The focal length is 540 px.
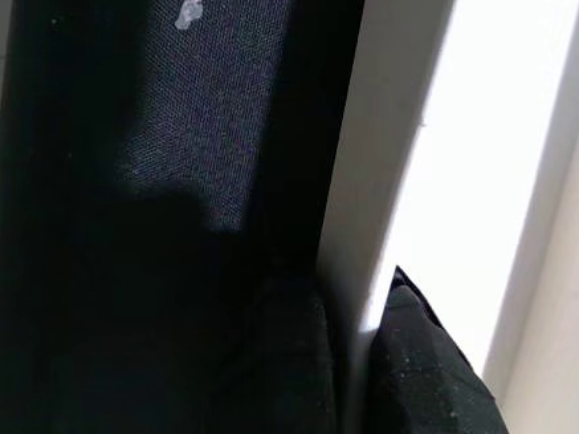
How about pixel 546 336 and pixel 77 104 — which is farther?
pixel 546 336

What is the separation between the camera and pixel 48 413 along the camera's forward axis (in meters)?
0.10

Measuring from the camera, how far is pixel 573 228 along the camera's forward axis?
0.15 metres

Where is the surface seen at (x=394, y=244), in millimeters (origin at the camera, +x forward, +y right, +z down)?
(70, 14, 4)

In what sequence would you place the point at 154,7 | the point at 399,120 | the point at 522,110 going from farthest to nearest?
the point at 522,110
the point at 154,7
the point at 399,120

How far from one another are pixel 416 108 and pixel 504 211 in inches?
3.52

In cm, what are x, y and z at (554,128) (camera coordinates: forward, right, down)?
(14.4, 7.1, -2.4)

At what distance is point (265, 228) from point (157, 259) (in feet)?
0.08

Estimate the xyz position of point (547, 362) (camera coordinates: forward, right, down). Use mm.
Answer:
(153, 73, 41)

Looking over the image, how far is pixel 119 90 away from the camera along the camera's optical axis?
102 millimetres

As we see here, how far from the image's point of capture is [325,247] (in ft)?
0.31

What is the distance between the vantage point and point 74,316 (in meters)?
0.11

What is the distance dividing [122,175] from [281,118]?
33mm

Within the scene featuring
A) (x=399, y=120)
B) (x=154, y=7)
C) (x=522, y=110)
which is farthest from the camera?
(x=522, y=110)

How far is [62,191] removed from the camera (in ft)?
0.35

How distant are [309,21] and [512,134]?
0.07 meters

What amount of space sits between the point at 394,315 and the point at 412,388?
0.038ft

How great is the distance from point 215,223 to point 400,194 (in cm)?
4.5

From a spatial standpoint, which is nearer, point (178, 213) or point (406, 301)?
point (406, 301)

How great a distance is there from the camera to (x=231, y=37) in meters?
0.11

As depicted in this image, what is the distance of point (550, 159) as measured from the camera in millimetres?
145

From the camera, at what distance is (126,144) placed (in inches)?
4.14

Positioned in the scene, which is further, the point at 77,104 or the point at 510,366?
the point at 510,366
